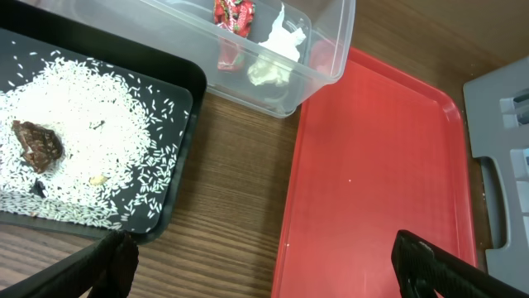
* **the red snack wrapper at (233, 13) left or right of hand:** left
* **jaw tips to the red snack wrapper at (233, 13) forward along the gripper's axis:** 12.8 in
